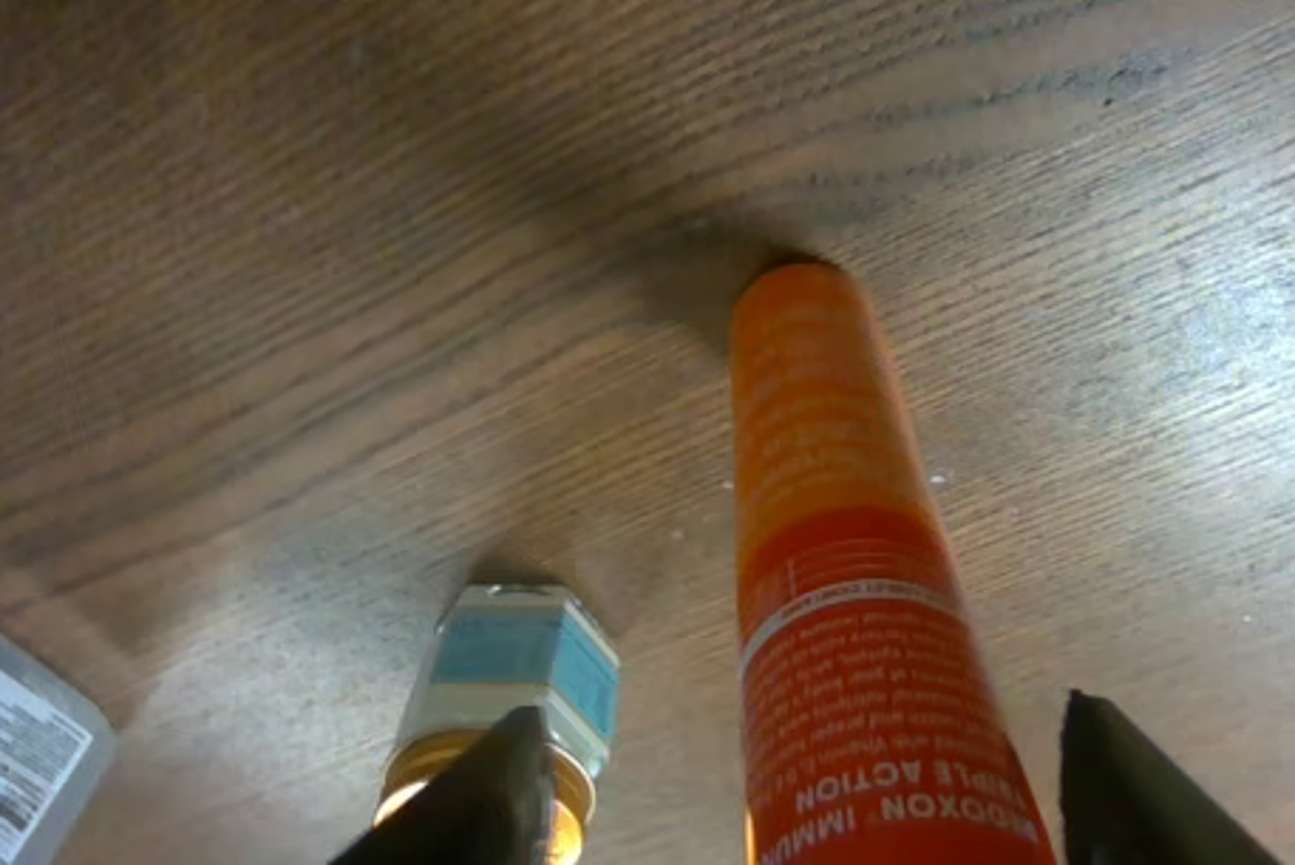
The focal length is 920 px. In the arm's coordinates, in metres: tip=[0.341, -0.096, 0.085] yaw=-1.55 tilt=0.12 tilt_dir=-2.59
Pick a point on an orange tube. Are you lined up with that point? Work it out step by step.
Orange tube: pixel (896, 829)
Spot straight below the gripper: (742, 348)
Error right in the image ~ 0.009 m
Error up in the image ~ 0.016 m (measured parallel to the ground, though from here the point appears below the landing spot)
Image right, in the arm's axes = (cos(yaw), sin(yaw)) = (cos(-1.55), sin(-1.55)) = (0.021, -1.000)
Image up, in the arm's axes = (-sin(yaw), cos(yaw)) = (1.000, 0.021)
Move = error right * image right + error up * image up = 0.009 * (0.021, -1.000) + 0.016 * (1.000, 0.021) = (0.016, -0.009) m
New position = tip + move = (0.341, -0.096) + (0.016, -0.009) = (0.357, -0.105) m
Distance to move = sqrt(0.016**2 + (-0.009)**2) = 0.018 m
Lined up (within 0.02 m)? 0.018 < 0.02, so yes
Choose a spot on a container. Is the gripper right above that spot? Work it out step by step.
Container: pixel (517, 653)
Spot straight below the gripper: (742, 348)
Error right in the image ~ -0.046 m
Error up in the image ~ -0.056 m
Image right, in the arm's axes = (cos(yaw), sin(yaw)) = (cos(-1.55), sin(-1.55)) = (0.021, -1.000)
Image up, in the arm's axes = (-sin(yaw), cos(yaw)) = (1.000, 0.021)
Move = error right * image right + error up * image up = -0.046 * (0.021, -1.000) + (-0.056) * (1.000, 0.021) = (-0.057, 0.045) m
New position = tip + move = (0.341, -0.096) + (-0.057, 0.045) = (0.284, -0.051) m
Distance to move = sqrt((-0.057)**2 + 0.045**2) = 0.073 m
Lined up (within 0.02 m)? 0.073 >= 0.02, so no
